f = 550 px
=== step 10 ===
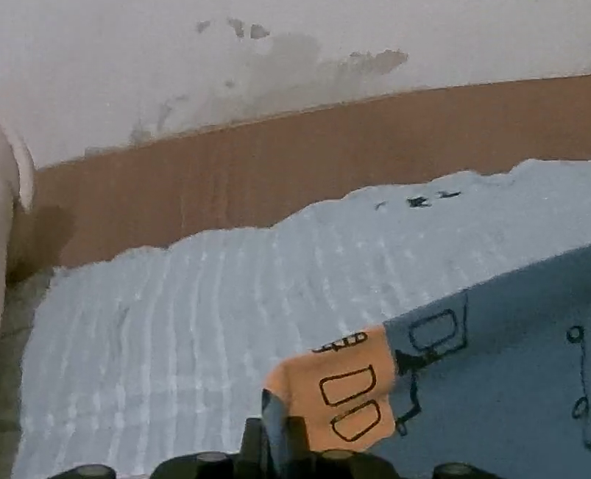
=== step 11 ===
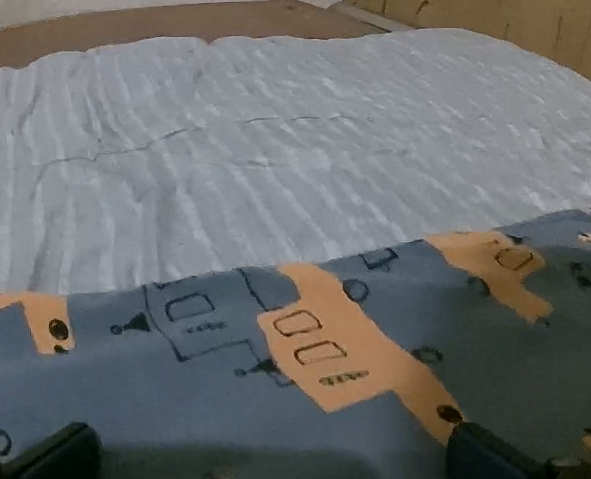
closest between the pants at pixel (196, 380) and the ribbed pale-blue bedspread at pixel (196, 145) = pants
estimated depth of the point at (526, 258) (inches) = 9.0
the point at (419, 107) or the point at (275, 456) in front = point at (275, 456)
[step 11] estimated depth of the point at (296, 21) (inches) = 43.2
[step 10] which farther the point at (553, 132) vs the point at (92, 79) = point at (92, 79)
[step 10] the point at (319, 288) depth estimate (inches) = 17.1
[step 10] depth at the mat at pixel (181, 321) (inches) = 16.7
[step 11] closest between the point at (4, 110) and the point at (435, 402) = point at (435, 402)
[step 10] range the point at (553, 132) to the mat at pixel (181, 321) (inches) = 29.9
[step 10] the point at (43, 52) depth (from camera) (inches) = 46.2
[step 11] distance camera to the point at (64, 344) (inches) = 7.0
